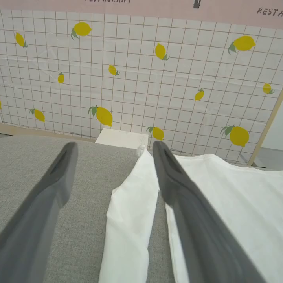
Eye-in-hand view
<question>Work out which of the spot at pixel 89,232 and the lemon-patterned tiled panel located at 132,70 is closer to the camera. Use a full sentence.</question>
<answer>Looking at the spot at pixel 89,232 and the lemon-patterned tiled panel located at 132,70, what sits nearer the lens is the spot at pixel 89,232.</answer>
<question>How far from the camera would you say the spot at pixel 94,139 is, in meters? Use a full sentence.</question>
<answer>In this image, the depth of the spot at pixel 94,139 is roughly 0.960 m.</answer>
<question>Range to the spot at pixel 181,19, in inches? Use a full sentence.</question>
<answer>From the lens, the spot at pixel 181,19 is about 27.4 in away.</answer>
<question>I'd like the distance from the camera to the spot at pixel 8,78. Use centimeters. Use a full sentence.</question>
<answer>The estimated depth of the spot at pixel 8,78 from the camera is 82.2 cm.</answer>
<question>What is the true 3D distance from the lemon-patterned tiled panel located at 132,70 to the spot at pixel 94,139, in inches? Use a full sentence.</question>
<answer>The spot at pixel 94,139 lies at a distance from the lemon-patterned tiled panel located at 132,70 of about 15.0 in.</answer>
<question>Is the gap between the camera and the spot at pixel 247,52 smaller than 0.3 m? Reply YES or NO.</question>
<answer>NO</answer>
